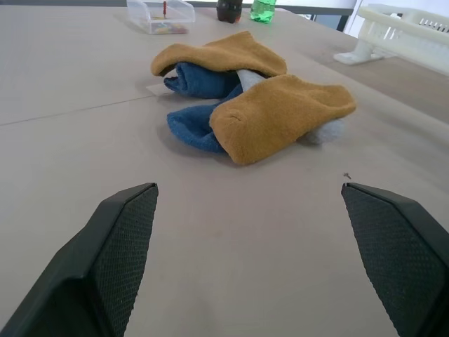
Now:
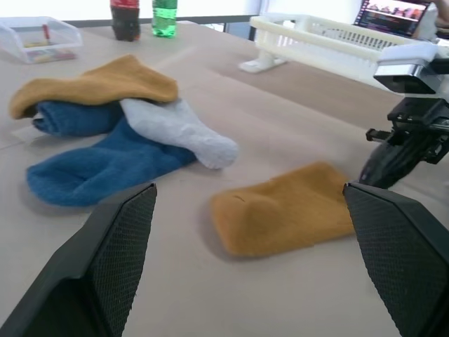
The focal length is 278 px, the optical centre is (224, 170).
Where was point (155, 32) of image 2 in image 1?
[253, 17]
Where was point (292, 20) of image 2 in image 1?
[399, 14]
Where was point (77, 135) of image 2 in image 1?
[197, 96]
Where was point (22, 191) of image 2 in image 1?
[161, 132]
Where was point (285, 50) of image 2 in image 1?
[390, 44]
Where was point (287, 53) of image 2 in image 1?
[393, 46]
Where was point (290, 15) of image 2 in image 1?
[398, 8]
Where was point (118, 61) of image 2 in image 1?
[236, 37]
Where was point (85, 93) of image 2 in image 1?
[211, 60]
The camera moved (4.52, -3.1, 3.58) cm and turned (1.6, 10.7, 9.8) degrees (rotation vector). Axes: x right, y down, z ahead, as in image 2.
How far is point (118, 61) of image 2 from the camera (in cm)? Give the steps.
Match in image 1: (236, 37)
Lens distortion: small
Corrected for the turn = (236, 37) rotated by (-1.6, -10.7, -9.8) degrees = (162, 49)
Disparity in x = 162 - 118 = 44 px
Pixels from centre = 162 - 224 = -62 px
Depth = (focal length * move right - pixels from centre * move ahead) / disparity = (278 * 4.52 - (-62) * 3.58) / 44 = (1256.56 - (-221.96)) / 44 = 1478.52 / 44 = 33.6 cm
